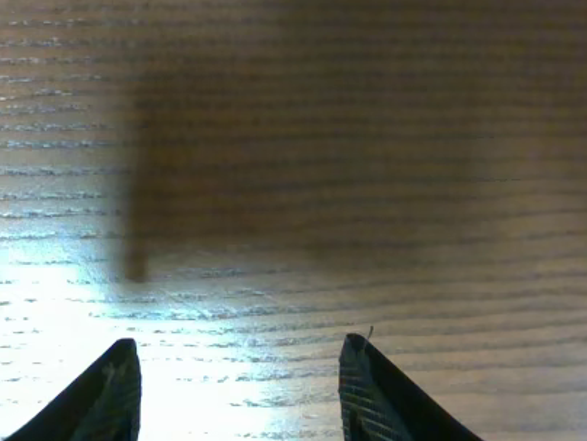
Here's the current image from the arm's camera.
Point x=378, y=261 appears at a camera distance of 13 centimeters.
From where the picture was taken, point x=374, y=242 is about 12 centimeters away.
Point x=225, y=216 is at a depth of 11 centimeters.
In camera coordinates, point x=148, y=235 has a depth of 11 centimeters.
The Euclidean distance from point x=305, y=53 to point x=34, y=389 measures 11 centimeters.
